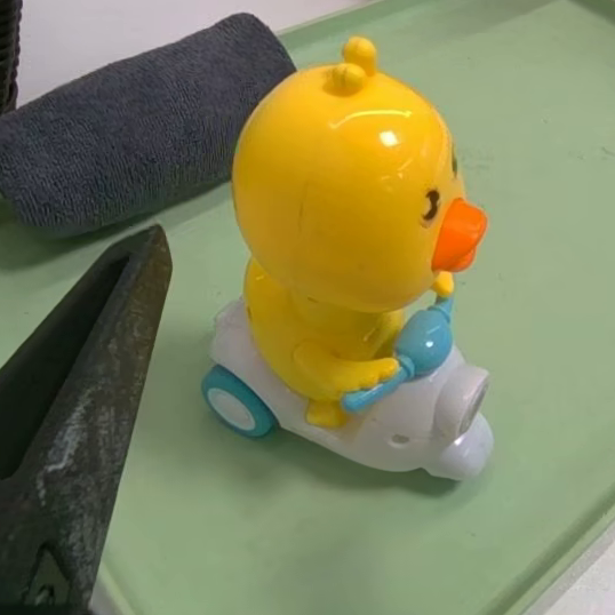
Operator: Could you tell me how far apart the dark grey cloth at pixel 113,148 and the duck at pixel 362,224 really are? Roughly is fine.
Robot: Roughly 14 cm.
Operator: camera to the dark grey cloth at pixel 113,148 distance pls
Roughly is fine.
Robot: Close to 25 cm.
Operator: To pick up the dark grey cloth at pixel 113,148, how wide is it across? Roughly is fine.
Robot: I'd estimate 5 cm.
